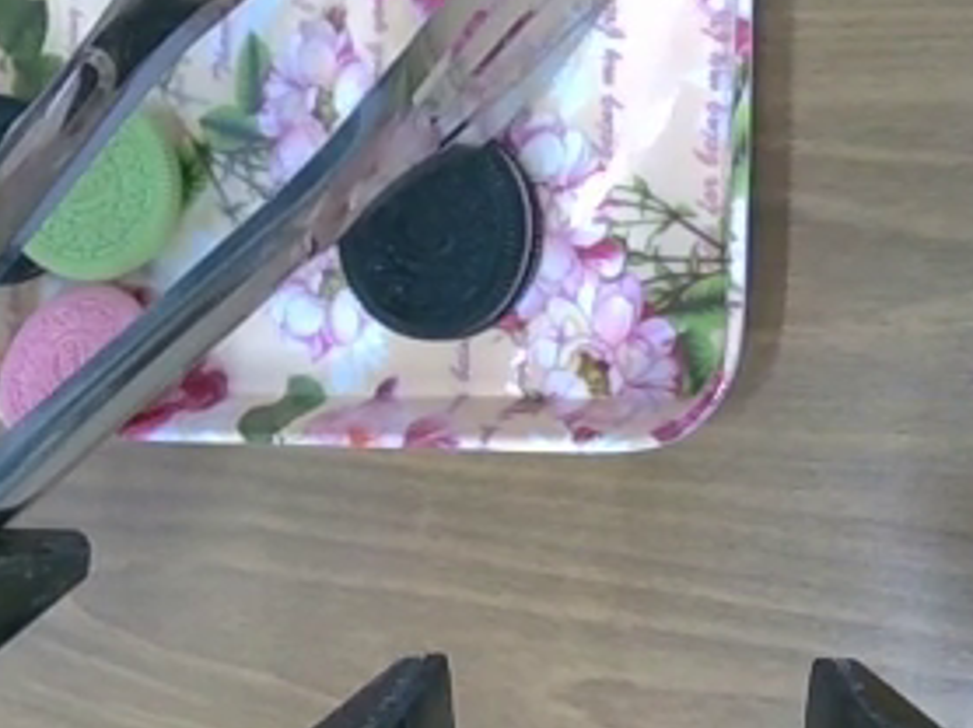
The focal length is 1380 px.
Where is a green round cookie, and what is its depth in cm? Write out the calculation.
Position in the image: (110, 222)
Edges: (69, 277), (171, 152)
Size in the image = √((171 − 69)² + (277 − 152)²) = 161 px
True size ≈ 3.9 cm
Depth = focal length × true size ÷ size in the image = 1380 × 3.9 ÷ 161 = 33.4 cm
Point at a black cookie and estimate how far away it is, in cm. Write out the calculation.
Position in the image: (439, 257)
Edges: (379, 318), (523, 175)
Size in the image = √((523 − 379)² + (318 − 175)²) = 203 px
True size ≈ 4.4 cm
Depth = focal length × true size ÷ size in the image = 1380 × 4.4 ÷ 203 = 29.9 cm
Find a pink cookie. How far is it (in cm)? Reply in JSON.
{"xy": [78, 320], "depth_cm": 33.6}
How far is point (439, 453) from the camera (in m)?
0.309
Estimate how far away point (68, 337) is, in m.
0.335
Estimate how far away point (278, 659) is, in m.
0.335
